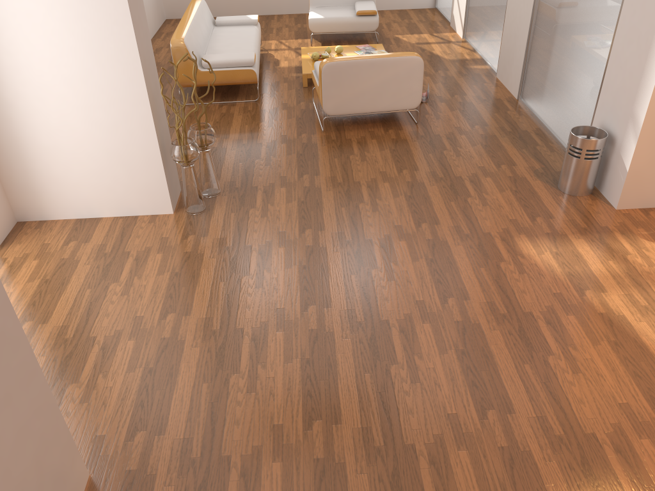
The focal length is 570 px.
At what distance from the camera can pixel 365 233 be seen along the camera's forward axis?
3.84 metres

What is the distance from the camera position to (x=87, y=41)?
3405mm

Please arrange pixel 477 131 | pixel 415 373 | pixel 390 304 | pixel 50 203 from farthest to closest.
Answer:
1. pixel 477 131
2. pixel 50 203
3. pixel 390 304
4. pixel 415 373

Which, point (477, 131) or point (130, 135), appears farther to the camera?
point (477, 131)

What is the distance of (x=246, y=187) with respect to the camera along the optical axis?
4.41m

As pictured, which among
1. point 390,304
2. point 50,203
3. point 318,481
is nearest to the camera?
point 318,481

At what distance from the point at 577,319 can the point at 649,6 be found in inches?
79.6

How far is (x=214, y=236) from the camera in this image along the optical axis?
3.87m

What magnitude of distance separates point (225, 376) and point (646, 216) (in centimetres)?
305

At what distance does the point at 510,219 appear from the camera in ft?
12.9

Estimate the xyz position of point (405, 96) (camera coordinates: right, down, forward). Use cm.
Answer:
(70, -134, 510)

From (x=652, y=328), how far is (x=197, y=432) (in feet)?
7.88

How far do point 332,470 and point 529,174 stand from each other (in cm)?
300

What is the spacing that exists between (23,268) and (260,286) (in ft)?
5.11

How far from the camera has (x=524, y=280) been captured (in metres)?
3.39

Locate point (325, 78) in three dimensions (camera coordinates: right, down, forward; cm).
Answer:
(-2, -145, 490)

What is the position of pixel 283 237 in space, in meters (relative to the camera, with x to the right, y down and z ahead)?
(-0.30, -0.05, 3.83)

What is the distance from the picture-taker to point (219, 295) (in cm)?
335

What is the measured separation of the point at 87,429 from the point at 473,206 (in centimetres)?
285

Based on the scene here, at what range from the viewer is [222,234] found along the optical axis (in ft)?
12.7

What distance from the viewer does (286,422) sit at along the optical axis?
260 cm

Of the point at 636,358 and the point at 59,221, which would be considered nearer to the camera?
the point at 636,358

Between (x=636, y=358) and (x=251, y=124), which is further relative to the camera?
(x=251, y=124)
